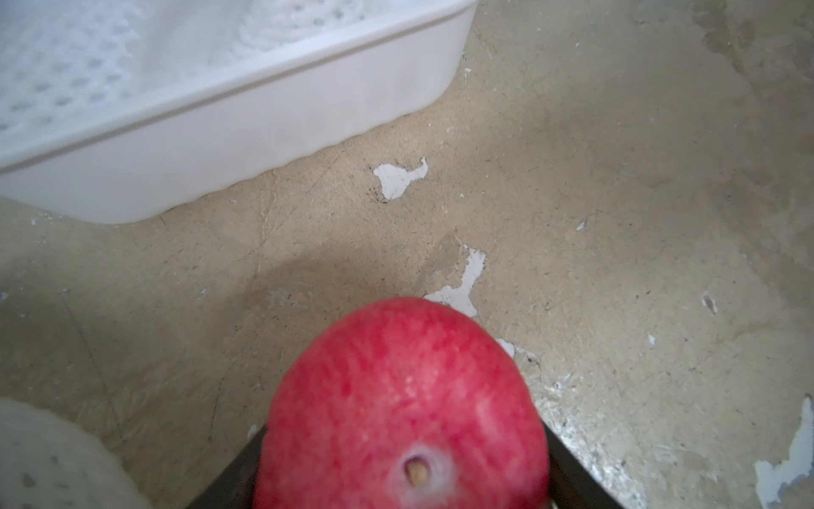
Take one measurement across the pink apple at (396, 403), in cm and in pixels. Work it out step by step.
Actual size ≈ 6.1 cm
Endpoints: (272, 403), (532, 403)
Apparent size = 532 - 272 = 260 px
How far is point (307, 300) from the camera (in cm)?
13.6
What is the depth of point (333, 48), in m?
0.099
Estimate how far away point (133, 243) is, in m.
0.141
